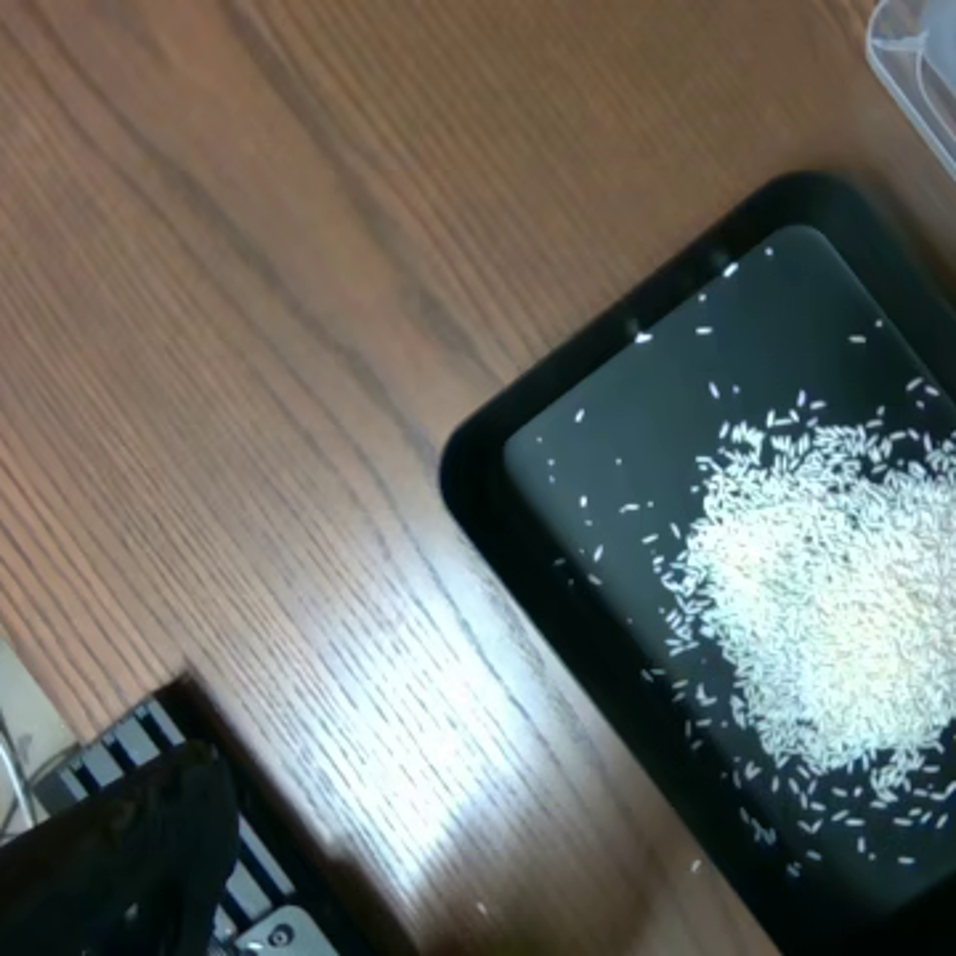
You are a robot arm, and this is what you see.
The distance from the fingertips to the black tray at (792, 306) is 27.9 cm.
